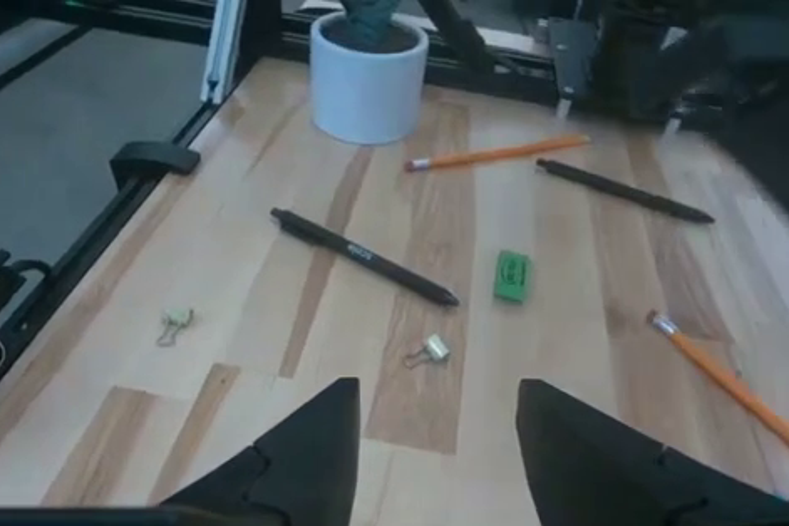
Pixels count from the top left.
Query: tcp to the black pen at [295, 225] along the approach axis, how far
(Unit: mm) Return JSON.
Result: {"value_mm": 267}
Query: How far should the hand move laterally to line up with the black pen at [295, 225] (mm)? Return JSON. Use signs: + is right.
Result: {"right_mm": -74}
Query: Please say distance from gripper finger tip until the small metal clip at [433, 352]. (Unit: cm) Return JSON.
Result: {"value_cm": 20.2}
